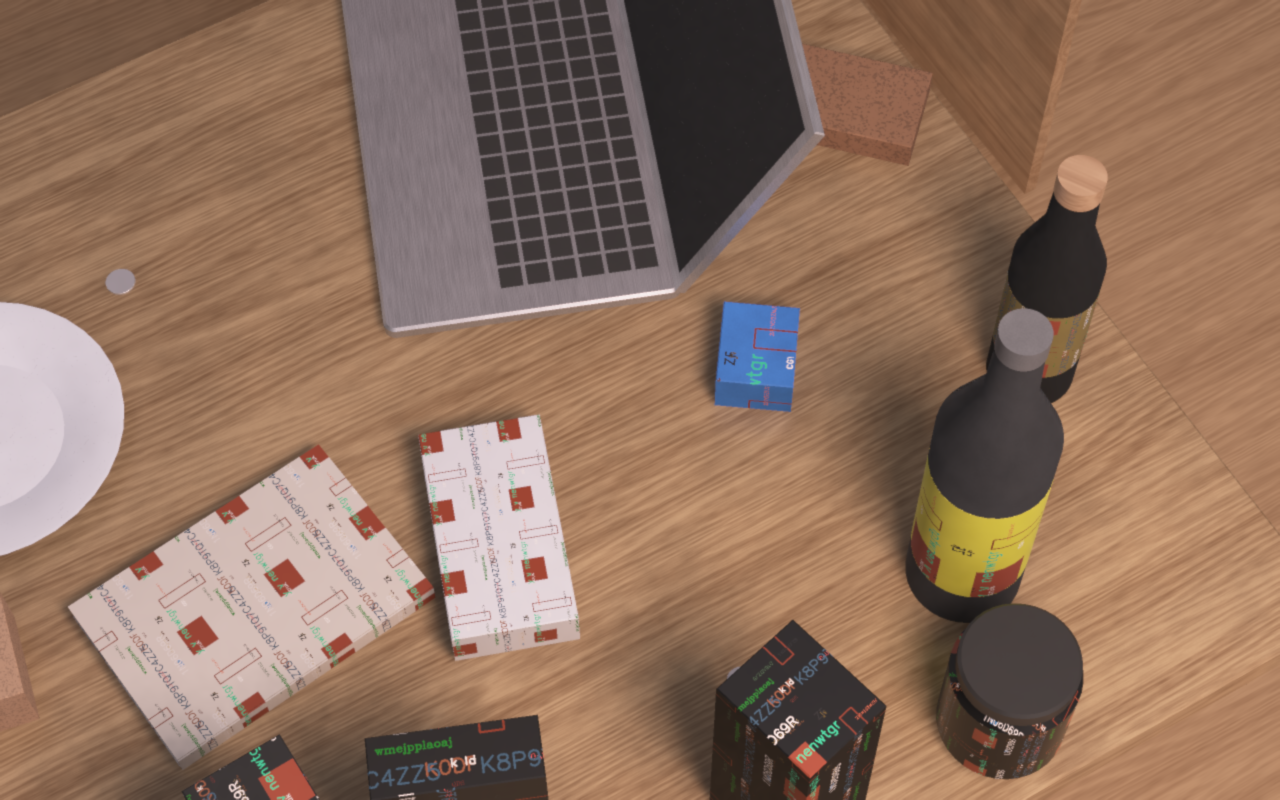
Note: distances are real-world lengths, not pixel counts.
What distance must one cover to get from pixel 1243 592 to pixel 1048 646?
0.644 ft

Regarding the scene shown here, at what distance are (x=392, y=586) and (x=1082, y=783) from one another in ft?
2.968

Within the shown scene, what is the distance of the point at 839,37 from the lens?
1.770m

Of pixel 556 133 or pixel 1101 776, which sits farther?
pixel 1101 776

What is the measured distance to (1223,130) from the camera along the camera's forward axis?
255.9 centimetres

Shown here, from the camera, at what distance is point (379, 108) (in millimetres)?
1725

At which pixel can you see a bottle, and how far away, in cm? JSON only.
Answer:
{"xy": [987, 478], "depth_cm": 136.9}

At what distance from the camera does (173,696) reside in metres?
1.496

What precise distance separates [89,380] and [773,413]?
1.527 ft

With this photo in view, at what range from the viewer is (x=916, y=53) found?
2.592m

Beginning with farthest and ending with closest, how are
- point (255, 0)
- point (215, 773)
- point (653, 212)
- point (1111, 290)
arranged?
1. point (255, 0)
2. point (1111, 290)
3. point (653, 212)
4. point (215, 773)

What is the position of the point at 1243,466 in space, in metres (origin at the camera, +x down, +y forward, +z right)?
(0.066, 2.358, 0.600)

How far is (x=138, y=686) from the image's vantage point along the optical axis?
1499mm

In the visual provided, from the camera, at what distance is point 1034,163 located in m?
2.470

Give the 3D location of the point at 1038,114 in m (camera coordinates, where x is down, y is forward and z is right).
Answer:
(-0.289, 2.403, 0.404)

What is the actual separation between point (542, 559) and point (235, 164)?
40.6 cm

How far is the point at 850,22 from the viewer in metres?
1.777

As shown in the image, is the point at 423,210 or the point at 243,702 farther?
the point at 423,210
